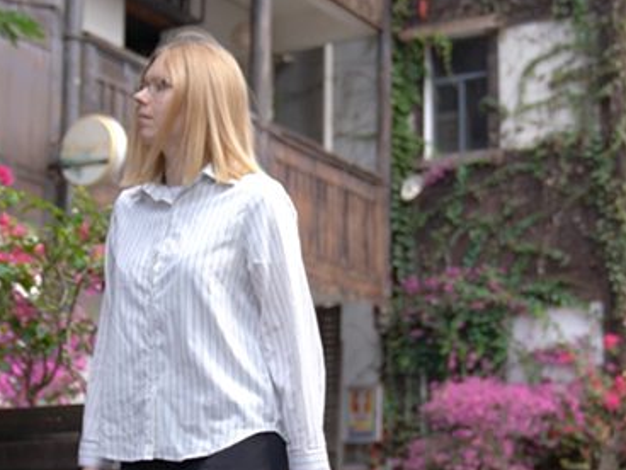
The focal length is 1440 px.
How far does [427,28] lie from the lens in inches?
624

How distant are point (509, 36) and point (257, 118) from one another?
14.3ft

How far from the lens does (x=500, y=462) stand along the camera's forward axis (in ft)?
43.5

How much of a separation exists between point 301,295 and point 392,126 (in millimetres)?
12943

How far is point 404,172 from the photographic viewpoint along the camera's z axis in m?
15.6

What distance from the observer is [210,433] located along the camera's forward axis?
8.65ft

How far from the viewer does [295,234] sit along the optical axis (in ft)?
9.42

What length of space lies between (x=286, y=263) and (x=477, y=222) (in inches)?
497

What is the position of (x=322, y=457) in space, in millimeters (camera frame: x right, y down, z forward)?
(18, 411, 2664)

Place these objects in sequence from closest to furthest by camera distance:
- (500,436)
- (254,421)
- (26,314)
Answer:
(254,421), (26,314), (500,436)

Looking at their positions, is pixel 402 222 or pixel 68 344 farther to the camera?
pixel 402 222

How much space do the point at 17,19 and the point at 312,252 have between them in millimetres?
5739

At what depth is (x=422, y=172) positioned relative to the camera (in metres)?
15.6

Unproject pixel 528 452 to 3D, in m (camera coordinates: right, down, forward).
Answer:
(2.06, 2.07, 13.66)

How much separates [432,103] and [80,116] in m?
6.23

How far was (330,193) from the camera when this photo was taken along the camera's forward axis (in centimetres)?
1395

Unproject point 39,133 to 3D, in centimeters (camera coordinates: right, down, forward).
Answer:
(-193, -71, 1033)

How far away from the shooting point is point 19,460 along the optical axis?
5049mm

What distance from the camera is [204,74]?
9.32 feet

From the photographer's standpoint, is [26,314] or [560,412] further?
[560,412]

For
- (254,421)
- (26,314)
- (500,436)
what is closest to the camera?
(254,421)

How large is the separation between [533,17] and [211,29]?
3.58 metres
